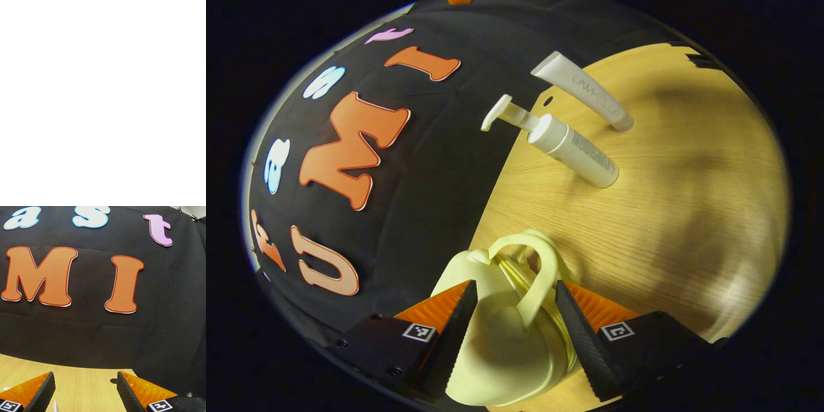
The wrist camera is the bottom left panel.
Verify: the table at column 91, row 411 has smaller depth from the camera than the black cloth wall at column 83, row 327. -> Yes.
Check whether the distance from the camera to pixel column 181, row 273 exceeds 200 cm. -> No.
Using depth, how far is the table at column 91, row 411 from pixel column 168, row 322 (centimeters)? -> Approximately 62.8 cm.
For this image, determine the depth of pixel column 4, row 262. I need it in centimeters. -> About 49.6 cm from the camera.
